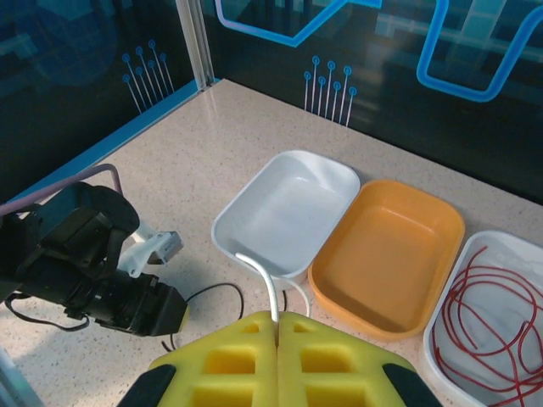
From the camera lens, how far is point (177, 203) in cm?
61.7

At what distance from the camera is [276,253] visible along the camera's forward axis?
0.54 metres

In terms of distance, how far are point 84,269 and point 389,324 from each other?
1.258 ft

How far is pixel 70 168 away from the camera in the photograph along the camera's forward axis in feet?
2.32

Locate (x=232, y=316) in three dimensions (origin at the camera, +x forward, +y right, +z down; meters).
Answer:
(0.479, -0.058, 0.159)

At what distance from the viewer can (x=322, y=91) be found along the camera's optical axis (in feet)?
2.35

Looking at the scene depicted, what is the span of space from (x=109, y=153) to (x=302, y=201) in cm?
44.6

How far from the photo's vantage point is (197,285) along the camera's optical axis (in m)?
0.51

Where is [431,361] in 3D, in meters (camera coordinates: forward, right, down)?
(0.370, 0.178, 0.174)

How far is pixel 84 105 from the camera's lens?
2.271 feet

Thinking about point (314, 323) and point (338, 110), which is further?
point (338, 110)

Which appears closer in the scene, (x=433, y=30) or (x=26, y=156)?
(x=433, y=30)

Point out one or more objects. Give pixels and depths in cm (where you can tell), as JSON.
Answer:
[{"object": "whitish cable", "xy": [270, 289]}, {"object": "orange tray", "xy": [385, 254], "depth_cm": 52.6}]

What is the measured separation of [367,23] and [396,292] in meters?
0.45

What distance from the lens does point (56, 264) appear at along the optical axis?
0.30m

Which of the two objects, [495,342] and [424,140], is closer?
[495,342]

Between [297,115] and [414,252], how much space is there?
407 mm

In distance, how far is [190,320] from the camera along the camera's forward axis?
47.8 centimetres
